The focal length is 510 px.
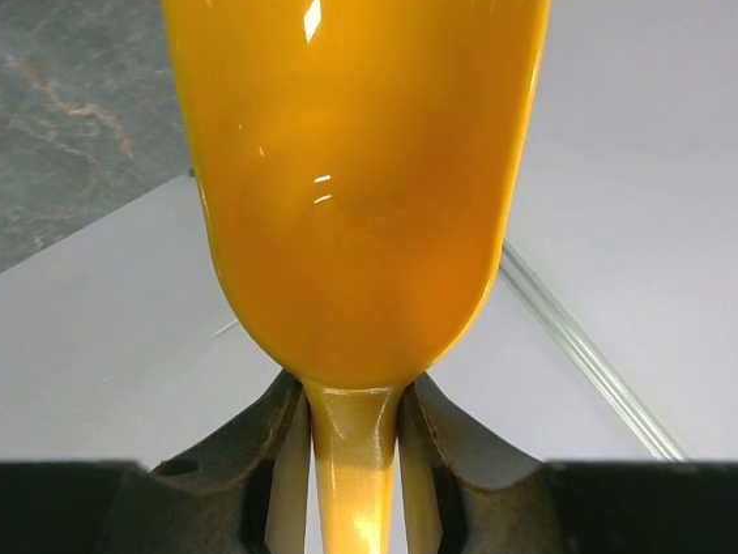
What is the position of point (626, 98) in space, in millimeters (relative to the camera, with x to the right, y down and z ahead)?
(262, -181, 520)

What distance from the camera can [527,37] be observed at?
0.285ft

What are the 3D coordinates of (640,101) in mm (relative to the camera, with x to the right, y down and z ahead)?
(272, -176, 512)

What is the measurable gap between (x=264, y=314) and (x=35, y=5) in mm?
273

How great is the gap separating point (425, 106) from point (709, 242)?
57.6cm

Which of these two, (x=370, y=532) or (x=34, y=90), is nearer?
(x=370, y=532)

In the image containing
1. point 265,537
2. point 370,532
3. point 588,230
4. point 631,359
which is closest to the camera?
point 265,537

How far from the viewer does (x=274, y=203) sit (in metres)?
0.102

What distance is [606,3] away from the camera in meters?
0.480

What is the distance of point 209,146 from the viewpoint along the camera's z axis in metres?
0.097

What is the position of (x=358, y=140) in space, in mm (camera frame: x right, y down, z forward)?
(-2, -26, 97)

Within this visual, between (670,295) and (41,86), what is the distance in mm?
661

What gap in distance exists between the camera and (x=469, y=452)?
0.247 feet

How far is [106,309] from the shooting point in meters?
0.530

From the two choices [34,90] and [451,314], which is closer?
[451,314]

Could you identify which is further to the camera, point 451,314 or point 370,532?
point 370,532

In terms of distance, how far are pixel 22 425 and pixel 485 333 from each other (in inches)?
21.36

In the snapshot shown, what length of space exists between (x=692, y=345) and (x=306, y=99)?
0.694 meters

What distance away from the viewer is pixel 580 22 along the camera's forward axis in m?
0.507

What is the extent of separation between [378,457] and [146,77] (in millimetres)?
368

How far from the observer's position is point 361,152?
0.098m

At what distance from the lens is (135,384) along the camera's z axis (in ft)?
1.707

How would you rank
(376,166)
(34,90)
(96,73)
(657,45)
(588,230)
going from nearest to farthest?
(376,166) < (34,90) < (96,73) < (657,45) < (588,230)
